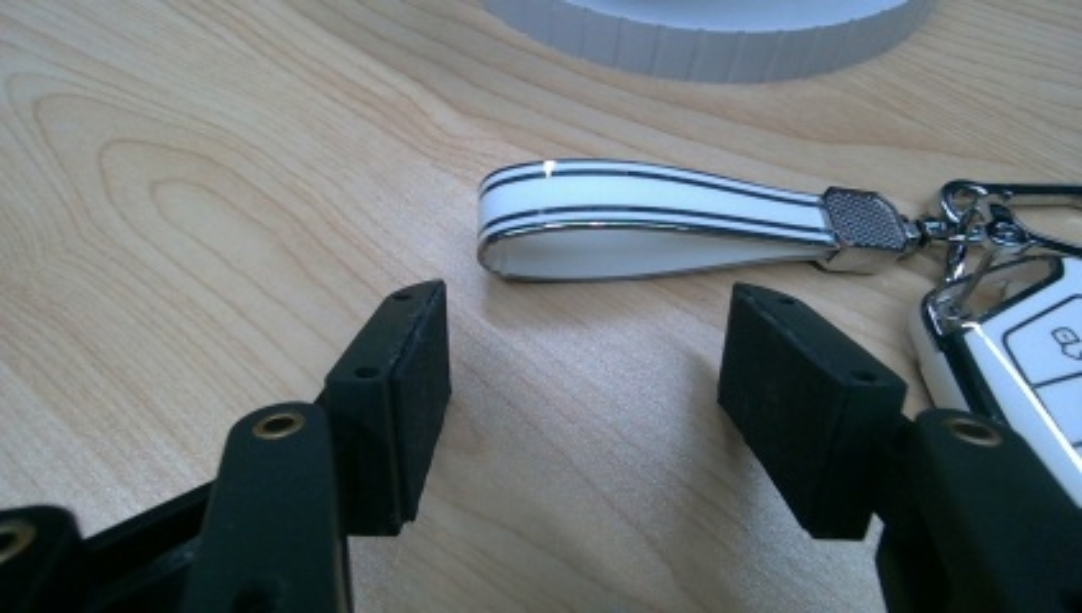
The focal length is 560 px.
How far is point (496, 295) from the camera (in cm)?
11.8
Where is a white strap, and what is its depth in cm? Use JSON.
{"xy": [583, 218], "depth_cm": 10.3}
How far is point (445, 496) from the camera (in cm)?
9.8
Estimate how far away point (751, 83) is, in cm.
15.1
